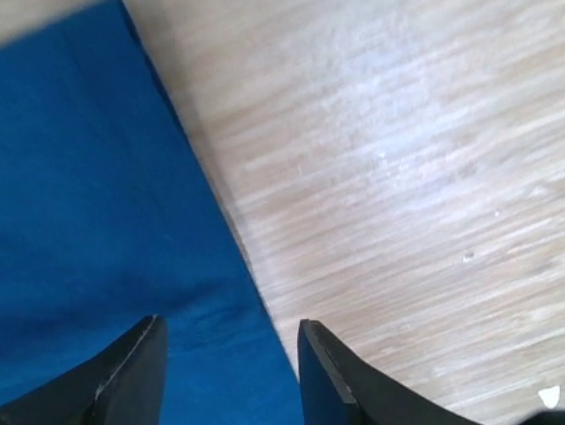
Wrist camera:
Say how far the tool tip is from the blue cloth at (18,205). Measure in inches. 3.7
